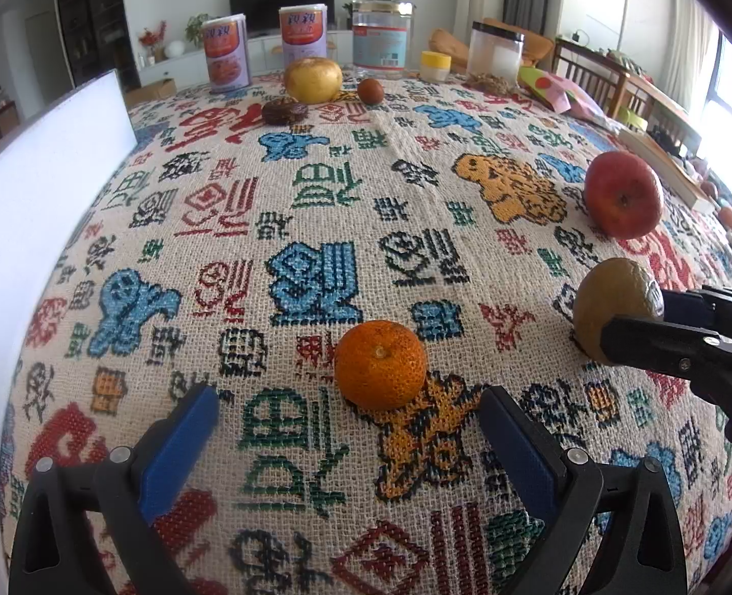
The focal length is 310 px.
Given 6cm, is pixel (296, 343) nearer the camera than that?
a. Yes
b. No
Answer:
b.
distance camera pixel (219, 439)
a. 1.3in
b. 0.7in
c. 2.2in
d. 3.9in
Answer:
d.
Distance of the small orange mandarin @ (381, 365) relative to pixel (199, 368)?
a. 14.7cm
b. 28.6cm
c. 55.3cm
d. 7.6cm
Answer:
d.
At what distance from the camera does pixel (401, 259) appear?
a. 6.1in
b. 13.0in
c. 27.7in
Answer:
a.
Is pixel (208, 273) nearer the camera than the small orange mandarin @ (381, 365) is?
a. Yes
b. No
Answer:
b.
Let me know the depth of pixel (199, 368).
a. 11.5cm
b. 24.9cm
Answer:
a.
